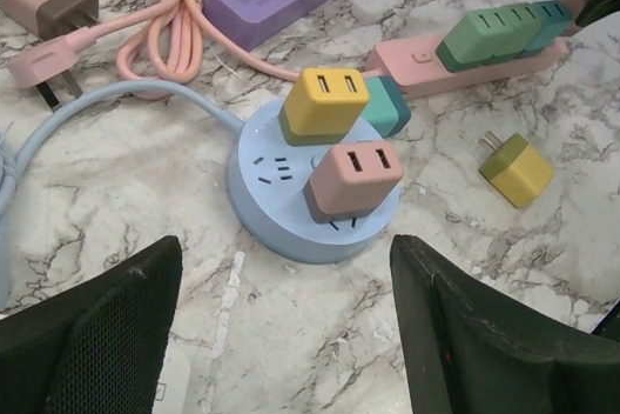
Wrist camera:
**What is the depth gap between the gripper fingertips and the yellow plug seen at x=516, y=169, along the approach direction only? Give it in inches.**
6.7in

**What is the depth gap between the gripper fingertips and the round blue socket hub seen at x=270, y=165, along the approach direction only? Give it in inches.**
4.8in

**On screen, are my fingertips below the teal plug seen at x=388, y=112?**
yes

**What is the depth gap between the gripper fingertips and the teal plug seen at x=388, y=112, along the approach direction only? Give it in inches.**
7.5in

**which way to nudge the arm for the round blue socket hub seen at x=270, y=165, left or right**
left

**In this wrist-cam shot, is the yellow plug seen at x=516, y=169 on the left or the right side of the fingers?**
right

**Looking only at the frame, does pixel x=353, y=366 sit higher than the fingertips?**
no

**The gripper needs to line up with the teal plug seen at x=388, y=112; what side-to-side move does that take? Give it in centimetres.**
6.4cm to the right

